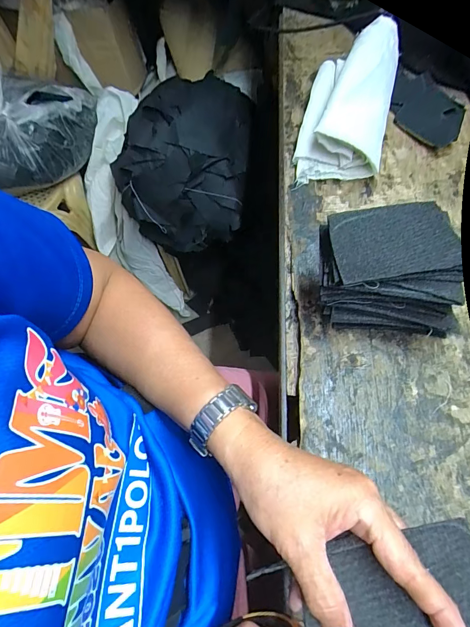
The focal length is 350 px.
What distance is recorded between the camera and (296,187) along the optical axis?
1.487 ft

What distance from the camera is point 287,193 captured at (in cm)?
45.2

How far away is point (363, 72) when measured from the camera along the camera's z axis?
41.3 centimetres

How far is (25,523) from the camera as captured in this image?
14.4cm

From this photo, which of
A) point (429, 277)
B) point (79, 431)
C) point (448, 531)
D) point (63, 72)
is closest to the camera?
point (79, 431)

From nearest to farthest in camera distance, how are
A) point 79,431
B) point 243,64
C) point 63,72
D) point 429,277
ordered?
point 79,431
point 429,277
point 243,64
point 63,72

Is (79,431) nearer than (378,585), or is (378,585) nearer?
(79,431)

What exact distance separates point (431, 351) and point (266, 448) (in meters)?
0.236

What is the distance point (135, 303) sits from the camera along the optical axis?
298 millimetres

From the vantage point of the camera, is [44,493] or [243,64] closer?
[44,493]

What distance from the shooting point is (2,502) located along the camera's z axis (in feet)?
0.464

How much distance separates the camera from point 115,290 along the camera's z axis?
0.302 metres

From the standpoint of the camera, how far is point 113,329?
0.290m

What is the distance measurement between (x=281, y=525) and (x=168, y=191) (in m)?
0.701

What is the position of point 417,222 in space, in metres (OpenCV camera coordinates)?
(0.165, -0.082, 0.318)

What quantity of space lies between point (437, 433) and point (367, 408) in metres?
0.067

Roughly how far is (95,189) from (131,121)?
28.3cm

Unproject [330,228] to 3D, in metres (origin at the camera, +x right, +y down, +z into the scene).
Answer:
(0.088, -0.079, 0.325)

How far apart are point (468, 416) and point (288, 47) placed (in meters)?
0.541

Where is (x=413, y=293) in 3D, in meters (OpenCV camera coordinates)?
(0.157, -0.017, 0.310)

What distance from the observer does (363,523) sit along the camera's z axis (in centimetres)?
20.0

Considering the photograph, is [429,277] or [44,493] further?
[429,277]

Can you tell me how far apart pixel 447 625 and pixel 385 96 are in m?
0.508
